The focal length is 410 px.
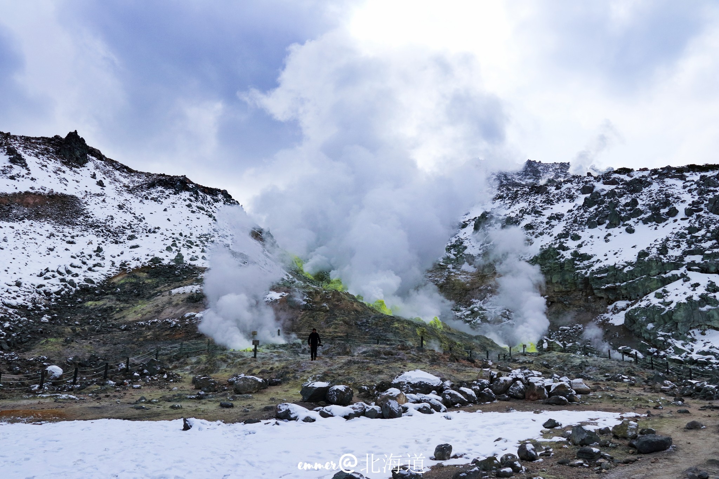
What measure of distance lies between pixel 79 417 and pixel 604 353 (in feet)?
136

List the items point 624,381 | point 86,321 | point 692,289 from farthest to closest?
point 692,289, point 86,321, point 624,381

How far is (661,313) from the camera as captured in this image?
3684 centimetres

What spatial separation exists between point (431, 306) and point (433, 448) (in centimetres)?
4707

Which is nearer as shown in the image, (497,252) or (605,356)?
(605,356)

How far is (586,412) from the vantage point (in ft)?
36.8

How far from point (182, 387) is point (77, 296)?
23.6 m

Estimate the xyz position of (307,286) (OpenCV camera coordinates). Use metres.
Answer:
(-5.24, 4.69, 41.28)

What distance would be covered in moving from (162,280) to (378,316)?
21223 mm

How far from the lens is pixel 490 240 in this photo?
63.1 m

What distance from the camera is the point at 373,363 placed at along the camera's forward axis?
20766 millimetres

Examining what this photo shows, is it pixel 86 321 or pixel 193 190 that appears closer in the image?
pixel 86 321

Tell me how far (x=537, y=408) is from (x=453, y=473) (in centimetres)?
636

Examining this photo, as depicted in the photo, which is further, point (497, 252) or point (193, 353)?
point (497, 252)

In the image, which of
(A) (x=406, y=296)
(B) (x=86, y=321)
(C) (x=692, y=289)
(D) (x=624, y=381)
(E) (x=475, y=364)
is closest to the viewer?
(D) (x=624, y=381)

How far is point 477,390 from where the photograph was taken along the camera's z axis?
1470cm

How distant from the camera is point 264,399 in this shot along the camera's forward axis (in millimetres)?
15109

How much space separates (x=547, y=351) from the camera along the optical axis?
131 ft

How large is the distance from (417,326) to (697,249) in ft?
94.6

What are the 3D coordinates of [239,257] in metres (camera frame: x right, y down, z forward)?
(-13.95, 2.09, 48.31)

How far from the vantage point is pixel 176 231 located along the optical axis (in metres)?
52.4

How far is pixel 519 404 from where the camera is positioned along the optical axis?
1340 centimetres

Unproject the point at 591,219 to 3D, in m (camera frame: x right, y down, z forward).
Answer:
(30.20, -2.56, 53.91)
